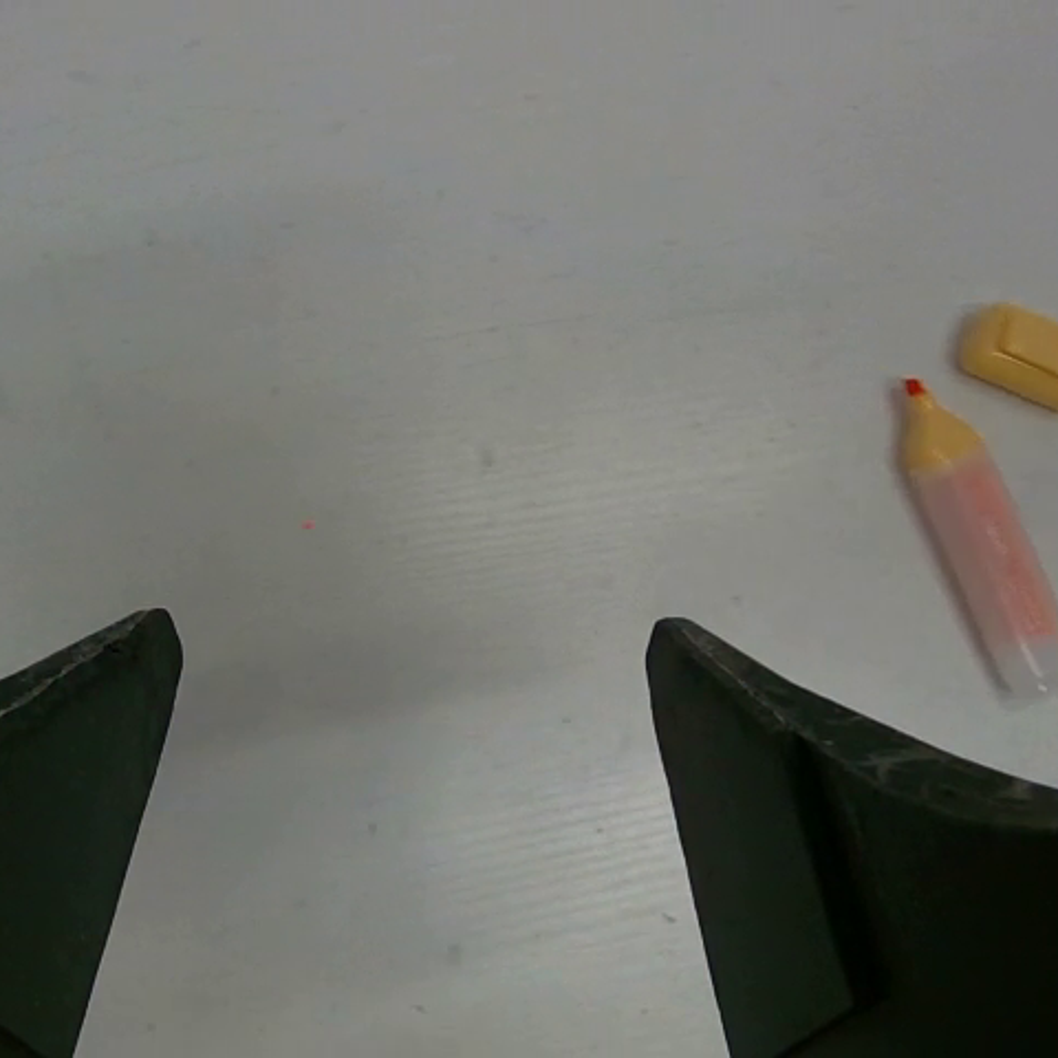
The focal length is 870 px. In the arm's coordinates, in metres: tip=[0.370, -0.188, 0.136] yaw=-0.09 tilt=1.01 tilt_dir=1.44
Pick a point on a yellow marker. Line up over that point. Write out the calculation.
Yellow marker: at (1017, 351)
Where the gripper would land: (403, 637)
Error right in the image ≈ 0.185 m
Error up in the image ≈ 0.086 m
Image right, in the arm's axes = (cos(yaw), sin(yaw)) = (cos(-0.09), sin(-0.09)) = (0.996, -0.090)
Image up, in the arm's axes = (-sin(yaw), cos(yaw)) = (0.090, 0.996)
Move = error right * image right + error up * image up = 0.185 * (0.996, -0.090) + 0.086 * (0.090, 0.996) = (0.192, 0.069) m
Target = tip + move = (0.370, -0.188) + (0.192, 0.069) = (0.562, -0.119) m
Distance to move = sqrt(0.192^2 + 0.069^2) = 0.204 m
Lined up to begin with (within 0.02 m)? 0.204 >= 0.02, so no
